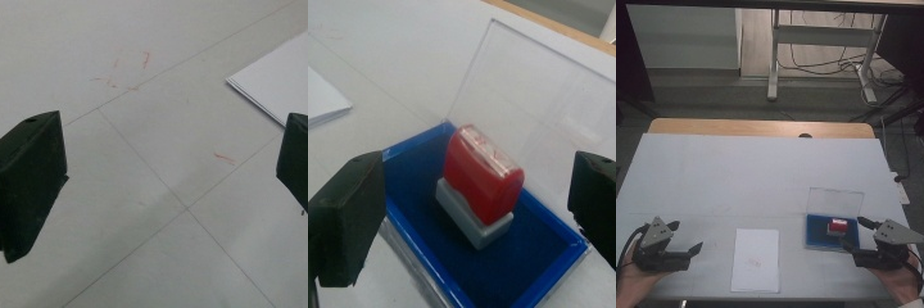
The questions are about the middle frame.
which farther the blue-lined case at (544, 253) vs the spot at (477, 18) ... The spot at (477, 18)
depth to the spot at (328, 248) ... 6.7 cm
distant one of the spot at (435, 85), the spot at (603, 105) ... The spot at (435, 85)
the blue-lined case at (544, 253) to the spot at (376, 243) dist ... 9.8 cm
the spot at (320, 90) depth estimate ... 25.0 cm
